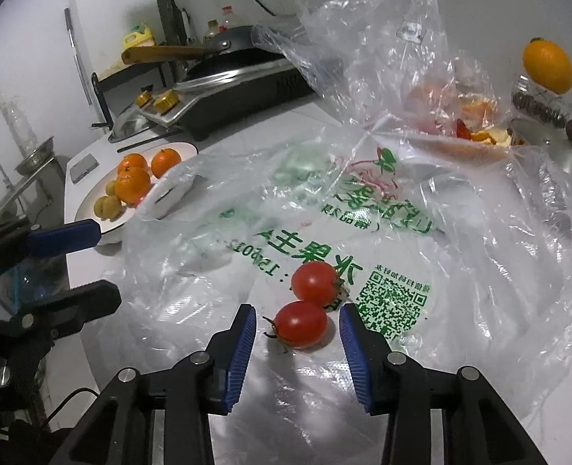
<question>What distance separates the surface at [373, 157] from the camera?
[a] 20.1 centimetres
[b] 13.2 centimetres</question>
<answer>a</answer>
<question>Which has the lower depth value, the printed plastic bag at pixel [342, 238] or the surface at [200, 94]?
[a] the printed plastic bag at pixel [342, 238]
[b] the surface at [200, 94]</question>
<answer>a</answer>
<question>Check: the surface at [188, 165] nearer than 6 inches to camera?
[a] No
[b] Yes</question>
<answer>a</answer>
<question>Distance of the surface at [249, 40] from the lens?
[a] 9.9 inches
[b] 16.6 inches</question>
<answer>b</answer>
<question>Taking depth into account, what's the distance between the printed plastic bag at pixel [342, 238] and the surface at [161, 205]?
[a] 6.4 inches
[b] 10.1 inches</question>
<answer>a</answer>
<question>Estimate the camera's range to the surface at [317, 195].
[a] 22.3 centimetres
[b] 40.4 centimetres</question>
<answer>a</answer>
